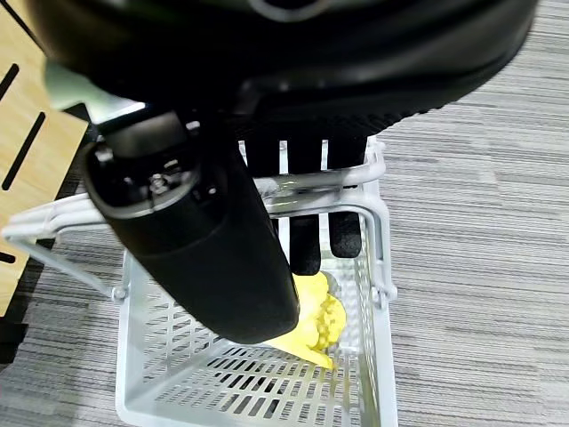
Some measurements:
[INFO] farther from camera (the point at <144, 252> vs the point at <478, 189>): the point at <478, 189>
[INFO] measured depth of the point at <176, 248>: 61 mm
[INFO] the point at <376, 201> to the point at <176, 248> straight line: 91 mm
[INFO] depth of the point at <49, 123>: 611 mm
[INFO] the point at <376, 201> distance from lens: 121 mm
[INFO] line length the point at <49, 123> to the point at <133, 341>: 607 mm
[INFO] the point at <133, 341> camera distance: 289 mm
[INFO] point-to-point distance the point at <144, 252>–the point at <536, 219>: 883 mm
